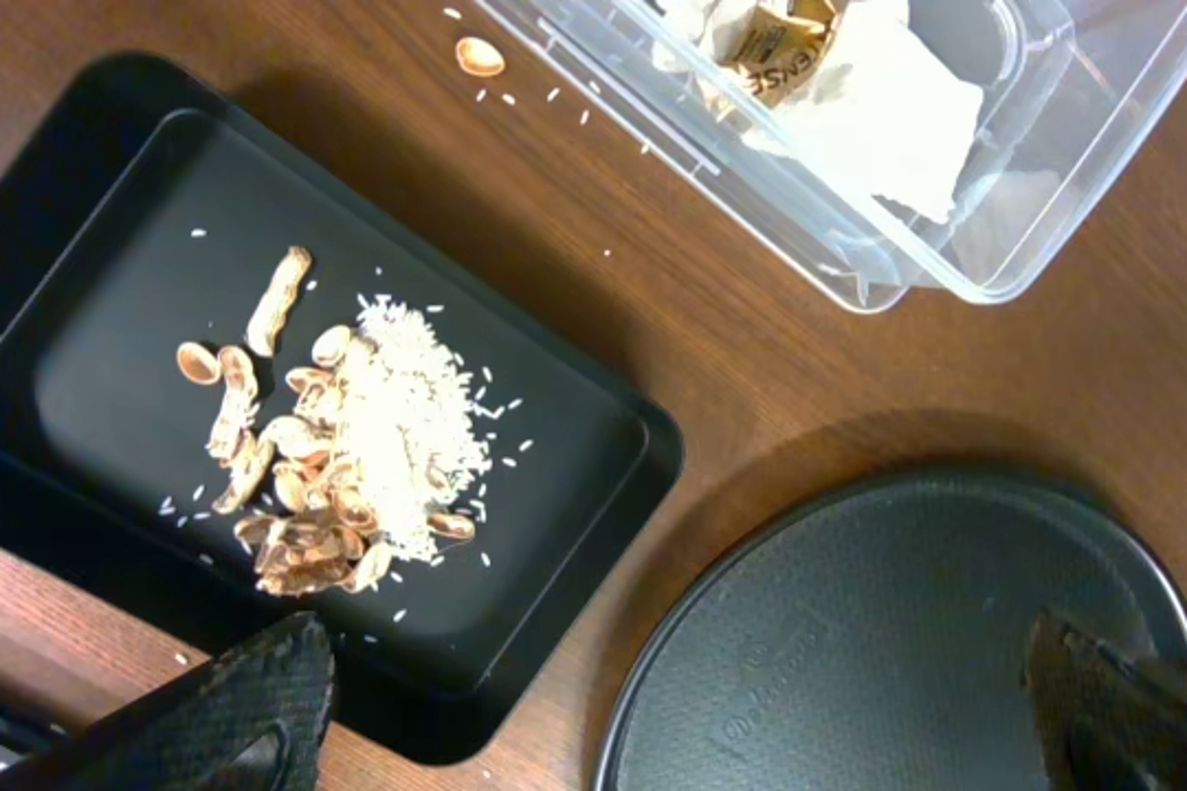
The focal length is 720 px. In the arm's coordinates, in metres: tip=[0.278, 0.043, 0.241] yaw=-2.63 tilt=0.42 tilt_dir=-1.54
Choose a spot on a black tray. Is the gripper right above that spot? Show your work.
Black tray: at (95, 416)
Spot straight below the gripper: (578, 421)
Error right in the image ≈ -0.204 m
Error up in the image ≈ 0.006 m
Image right, in the arm's axes = (cos(yaw), sin(yaw)) = (cos(-2.63), sin(-2.63)) = (-0.872, -0.490)
Image up, in the arm's axes = (-sin(yaw), cos(yaw)) = (0.490, -0.872)
Move = error right × image right + error up × image up = -0.204 × (-0.872, -0.490) + 0.006 × (0.490, -0.872) = (0.181, 0.095) m
Target = tip + move = (0.278, 0.043) + (0.181, 0.095) = (0.459, 0.138) m
Length of the move = √(0.181² + 0.095²) = 0.204 m
Lined up (within 0.02 m)? 0.204 ≥ 0.02, so no
